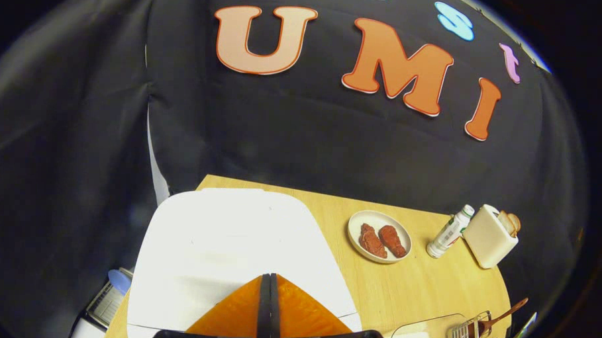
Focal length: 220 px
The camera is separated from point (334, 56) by 0.544 m.
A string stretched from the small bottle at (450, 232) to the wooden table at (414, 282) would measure 0.185 m.
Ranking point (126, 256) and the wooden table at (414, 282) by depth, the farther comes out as point (126, 256).
